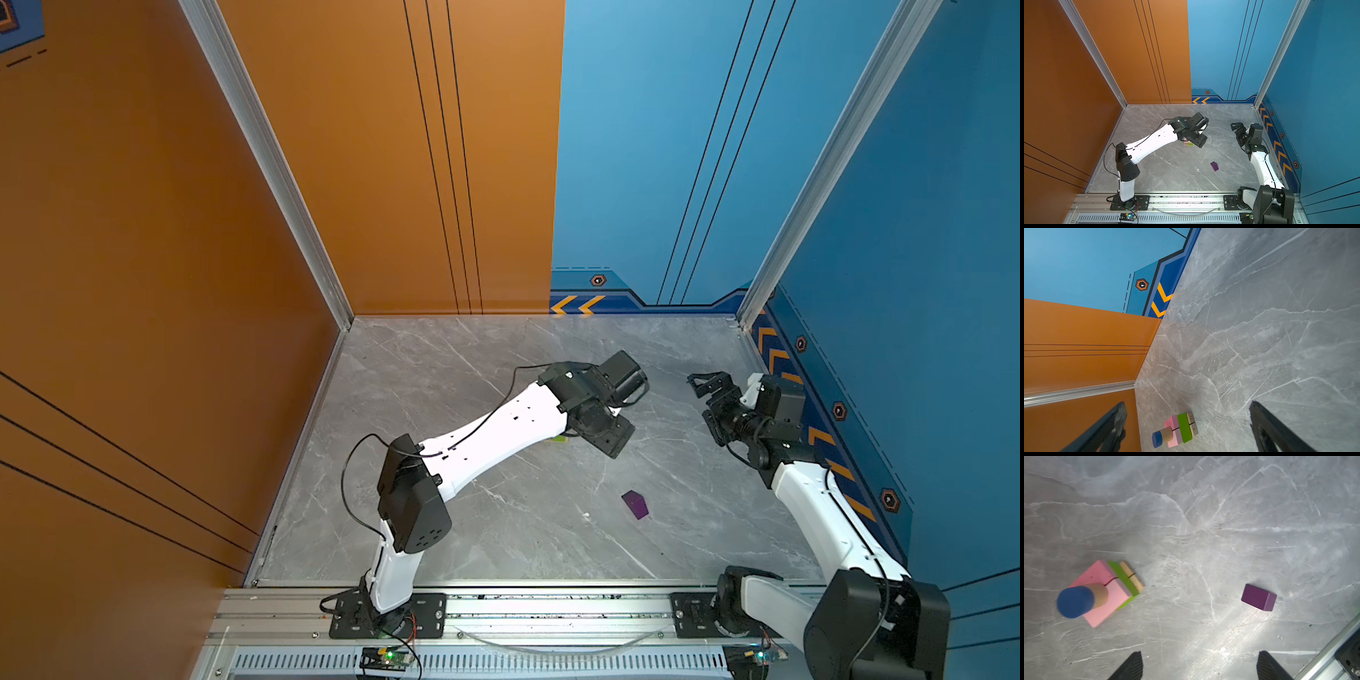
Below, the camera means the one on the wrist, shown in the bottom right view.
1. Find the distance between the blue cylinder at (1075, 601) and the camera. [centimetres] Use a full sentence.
The depth at the blue cylinder at (1075, 601) is 17 cm.
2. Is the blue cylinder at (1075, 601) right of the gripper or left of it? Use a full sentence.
To center on the blue cylinder at (1075, 601), the arm must translate left.
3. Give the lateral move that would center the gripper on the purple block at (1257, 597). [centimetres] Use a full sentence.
The arm's lateral step to align the jaws with the purple block at (1257, 597) is 10 cm to the right.
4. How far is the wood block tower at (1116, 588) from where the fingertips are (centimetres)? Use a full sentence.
Measured from the fingertips, the wood block tower at (1116, 588) is 16 cm away.
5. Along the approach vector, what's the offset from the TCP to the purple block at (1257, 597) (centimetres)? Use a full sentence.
Along the gripper's pointing direction, the purple block at (1257, 597) lies ahead of the fingertips by 15 cm.
